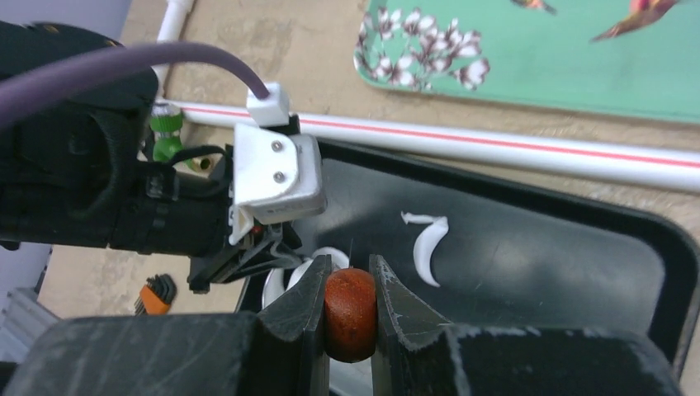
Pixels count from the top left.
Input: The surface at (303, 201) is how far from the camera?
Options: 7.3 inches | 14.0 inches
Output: 7.3 inches
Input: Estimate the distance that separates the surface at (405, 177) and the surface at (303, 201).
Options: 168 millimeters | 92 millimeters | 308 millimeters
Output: 168 millimeters
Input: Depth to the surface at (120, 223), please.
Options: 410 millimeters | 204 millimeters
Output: 204 millimeters
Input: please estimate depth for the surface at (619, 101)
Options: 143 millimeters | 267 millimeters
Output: 267 millimeters
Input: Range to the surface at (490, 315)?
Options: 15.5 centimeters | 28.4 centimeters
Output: 28.4 centimeters
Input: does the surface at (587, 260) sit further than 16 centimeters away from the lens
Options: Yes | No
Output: Yes
